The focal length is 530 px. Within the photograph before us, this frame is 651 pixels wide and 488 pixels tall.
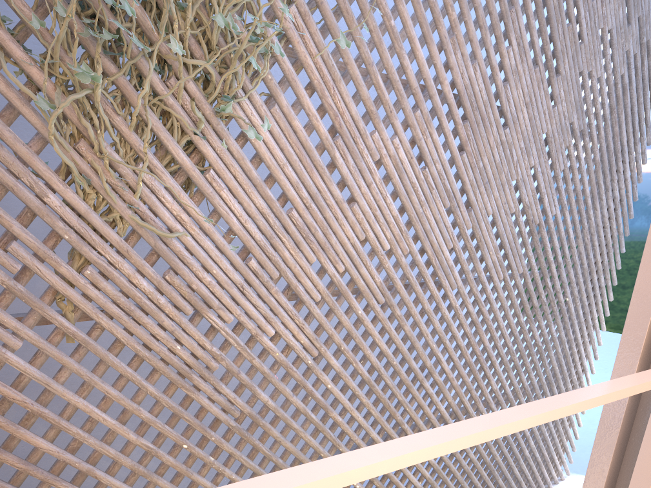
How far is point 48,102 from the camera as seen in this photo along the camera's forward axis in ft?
4.87

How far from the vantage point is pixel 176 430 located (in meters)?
3.18

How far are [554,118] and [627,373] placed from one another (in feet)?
9.66

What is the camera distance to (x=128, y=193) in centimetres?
163

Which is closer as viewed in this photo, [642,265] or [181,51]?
[642,265]

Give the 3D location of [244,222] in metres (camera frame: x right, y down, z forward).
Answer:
(-0.27, -0.06, 1.90)

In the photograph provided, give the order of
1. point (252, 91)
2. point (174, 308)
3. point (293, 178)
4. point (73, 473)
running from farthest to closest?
point (73, 473) → point (293, 178) → point (252, 91) → point (174, 308)

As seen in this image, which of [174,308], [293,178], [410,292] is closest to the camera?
[174,308]

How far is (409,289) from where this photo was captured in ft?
8.54

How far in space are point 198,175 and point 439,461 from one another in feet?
6.92

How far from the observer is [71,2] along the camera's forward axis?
58.5 inches

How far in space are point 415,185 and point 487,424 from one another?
2.22 meters

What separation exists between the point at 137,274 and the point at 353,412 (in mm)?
1138

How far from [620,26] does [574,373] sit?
2021 millimetres

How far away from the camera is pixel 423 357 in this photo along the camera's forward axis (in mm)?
2621

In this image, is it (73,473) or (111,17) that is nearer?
(111,17)

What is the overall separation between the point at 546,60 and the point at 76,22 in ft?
7.54

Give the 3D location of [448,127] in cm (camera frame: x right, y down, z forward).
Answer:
(51, -45, 257)

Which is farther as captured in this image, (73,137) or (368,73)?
(368,73)

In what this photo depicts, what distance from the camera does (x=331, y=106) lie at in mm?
2129

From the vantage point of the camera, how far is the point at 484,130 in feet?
9.02

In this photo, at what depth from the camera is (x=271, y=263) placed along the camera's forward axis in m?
1.98

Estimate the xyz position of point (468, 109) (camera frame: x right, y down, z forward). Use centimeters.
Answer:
(61, -53, 266)
